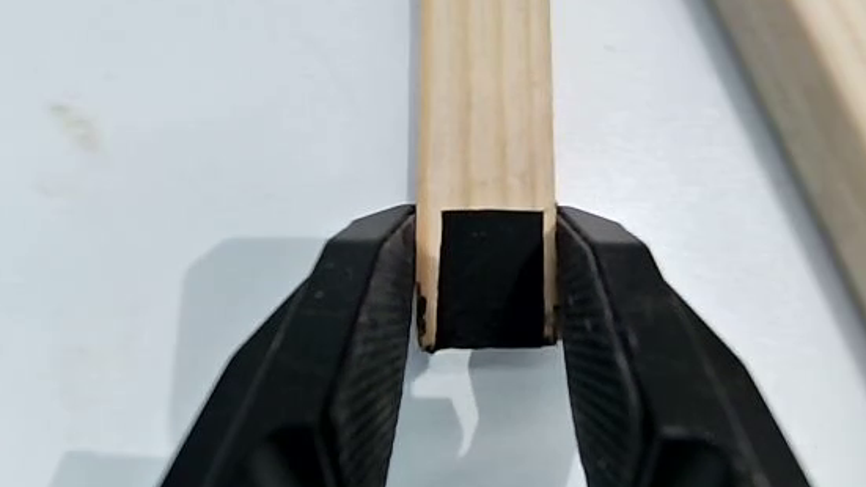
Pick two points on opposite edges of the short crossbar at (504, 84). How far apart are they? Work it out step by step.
True size: about 2.7 cm
Edges: (420, 84), (550, 84)
Size in the image = 550 - 420 = 130 px
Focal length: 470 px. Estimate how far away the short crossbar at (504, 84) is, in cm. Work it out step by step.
Distance from the camera = focal length * true size / size in the image = 470 * 2.7 / 130 = 9.8 cm
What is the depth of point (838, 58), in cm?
10.0
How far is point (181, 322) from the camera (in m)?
0.103
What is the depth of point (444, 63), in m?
0.100
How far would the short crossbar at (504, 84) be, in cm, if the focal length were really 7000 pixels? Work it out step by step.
Distance from the camera = focal length * true size / size in the image = 7000 * 2.7 / 130 = 145.4 cm
